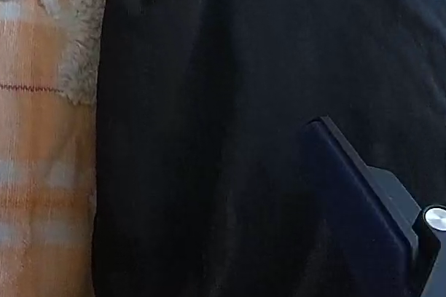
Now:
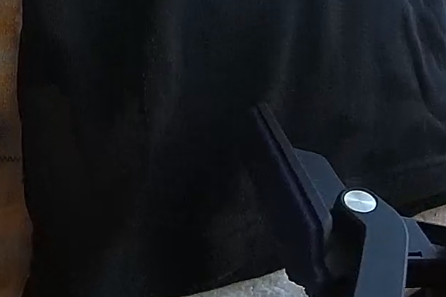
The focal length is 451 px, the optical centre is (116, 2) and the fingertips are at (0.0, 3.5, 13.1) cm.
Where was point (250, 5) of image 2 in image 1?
[304, 173]
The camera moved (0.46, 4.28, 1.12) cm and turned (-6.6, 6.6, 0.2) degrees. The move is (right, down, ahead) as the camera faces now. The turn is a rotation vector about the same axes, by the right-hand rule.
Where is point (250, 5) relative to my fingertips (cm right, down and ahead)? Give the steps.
Match in image 1: (304, 173)
Lens distortion: too large to triangulate
Estimated depth ≈ 14.1 cm
Right of the camera = (x - centre x) * depth / focal length = (250 - 116) * 14.1 / 451 = 4.2 cm
Down from the camera = (y - centre y) * depth / focal length = (5 - 2) * 14.1 / 451 = 0.1 cm
From the fingertips = (right, down, depth) - fingertips = (4.2, 0.1, 14.1) - (0.0, 3.5, 13.1) = (4.2, -3.4, 1.0) cm
Between the fingers? no
